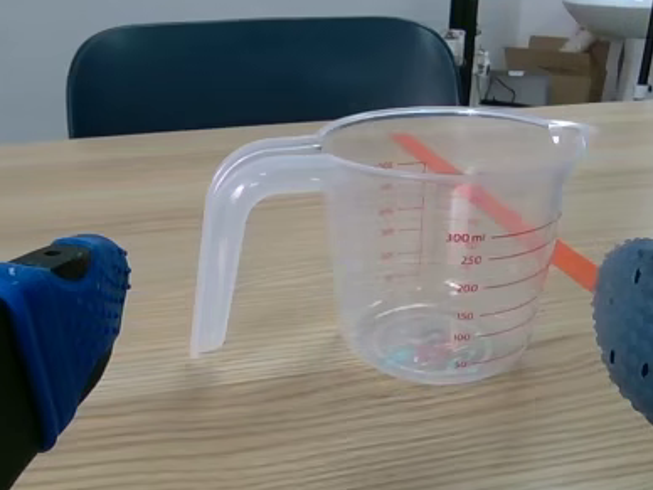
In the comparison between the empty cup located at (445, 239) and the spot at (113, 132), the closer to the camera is the empty cup located at (445, 239).
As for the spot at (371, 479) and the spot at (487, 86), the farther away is the spot at (487, 86).
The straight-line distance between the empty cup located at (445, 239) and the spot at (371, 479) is 78 mm.
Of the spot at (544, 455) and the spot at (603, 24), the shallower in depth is the spot at (544, 455).
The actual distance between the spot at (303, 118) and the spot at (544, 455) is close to 591 mm.
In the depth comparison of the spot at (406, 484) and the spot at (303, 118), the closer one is the spot at (406, 484).
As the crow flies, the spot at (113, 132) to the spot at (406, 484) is 589 mm.
